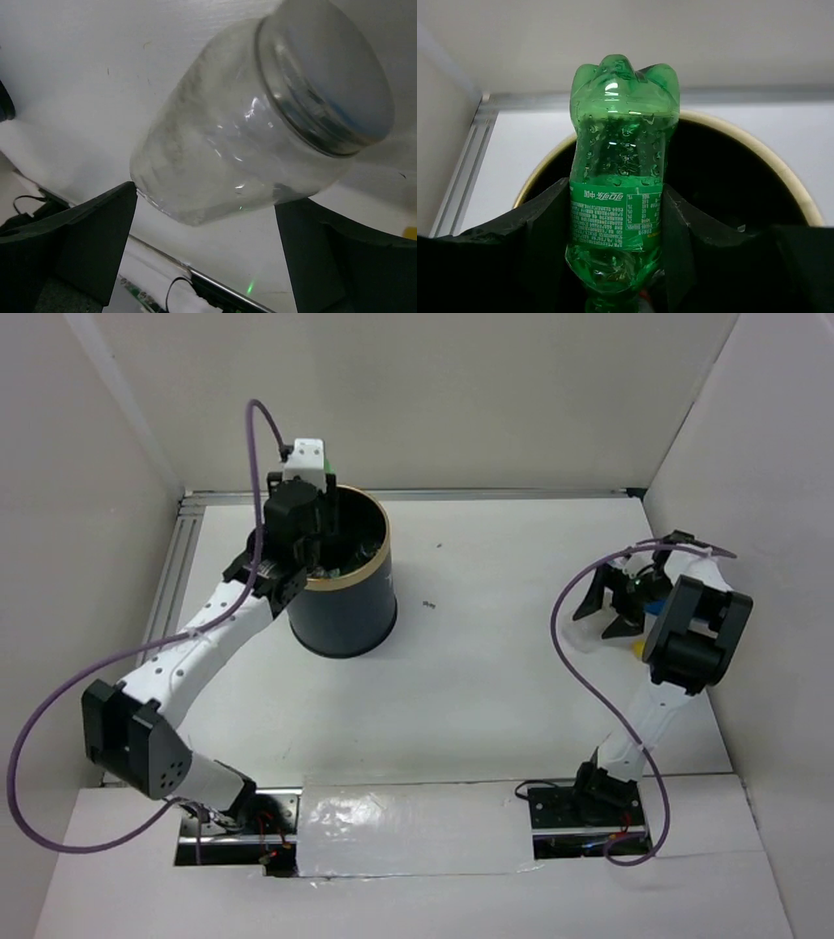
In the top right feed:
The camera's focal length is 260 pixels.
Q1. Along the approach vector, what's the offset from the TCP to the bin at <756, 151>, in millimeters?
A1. Around 53 mm

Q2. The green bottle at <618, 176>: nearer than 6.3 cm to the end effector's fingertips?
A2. Yes

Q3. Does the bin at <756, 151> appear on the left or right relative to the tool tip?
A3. Right

